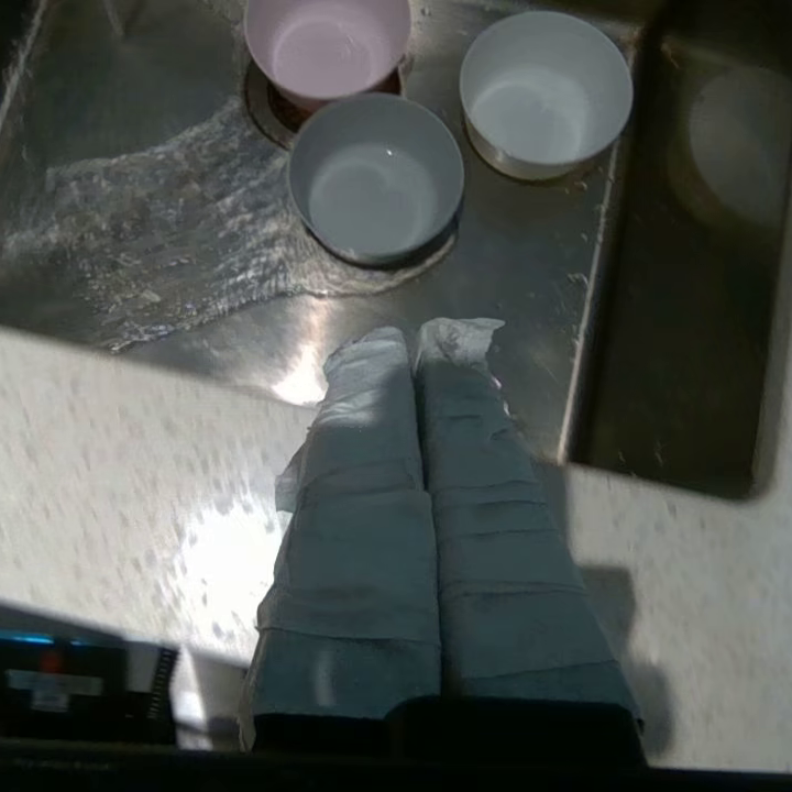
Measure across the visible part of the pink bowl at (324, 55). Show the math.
True size ≈ 11.1 cm
Edge pixels: (252, 55), (402, 55)
Size in pixels = 402 - 252 = 150 px
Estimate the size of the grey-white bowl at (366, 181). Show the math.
True size ≈ 11.9 cm
Edge pixels: (301, 215), (453, 138)
Size in pixels = sqrt((453 - 301)^2 + (215 - 138)^2) = 170 px
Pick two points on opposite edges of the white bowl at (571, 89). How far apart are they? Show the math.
True size ≈ 11.9 cm
Edge pixels: (464, 108), (631, 79)
Size in pixels = sqrt((631 - 464)^2 + (108 - 79)^2) = 169 px
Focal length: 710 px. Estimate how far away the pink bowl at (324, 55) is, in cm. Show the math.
Distance from the camera = focal length * true size / size in pixels = 710 * 11.1 / 150 = 52.5 cm
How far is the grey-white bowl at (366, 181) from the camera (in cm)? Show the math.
Distance from the camera = focal length * true size / size in pixels = 710 * 11.9 / 170 = 49.7 cm
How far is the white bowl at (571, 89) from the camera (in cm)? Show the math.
Distance from the camera = focal length * true size / size in pixels = 710 * 11.9 / 169 = 50.0 cm
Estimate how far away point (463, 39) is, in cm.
55.3
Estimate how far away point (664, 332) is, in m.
0.40
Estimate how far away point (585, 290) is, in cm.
51.1
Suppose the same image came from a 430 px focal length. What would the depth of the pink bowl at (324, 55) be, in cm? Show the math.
Distance from the camera = focal length * true size / size in pixels = 430 * 11.1 / 150 = 31.8 cm
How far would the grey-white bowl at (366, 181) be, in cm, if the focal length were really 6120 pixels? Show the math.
Distance from the camera = focal length * true size / size in pixels = 6120 * 11.9 / 170 = 428.4 cm
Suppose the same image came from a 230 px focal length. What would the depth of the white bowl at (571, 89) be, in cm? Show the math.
Distance from the camera = focal length * true size / size in pixels = 230 * 11.9 / 169 = 16.2 cm
